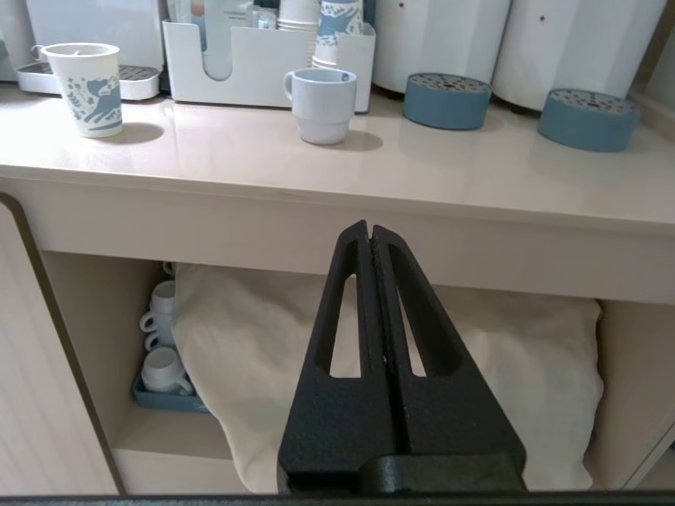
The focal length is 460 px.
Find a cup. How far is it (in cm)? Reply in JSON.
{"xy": [321, 88], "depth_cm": 50.5}
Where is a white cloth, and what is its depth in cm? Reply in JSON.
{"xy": [247, 310], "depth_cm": 75.3}
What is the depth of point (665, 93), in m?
0.747
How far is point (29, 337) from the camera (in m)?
0.573
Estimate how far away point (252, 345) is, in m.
0.739
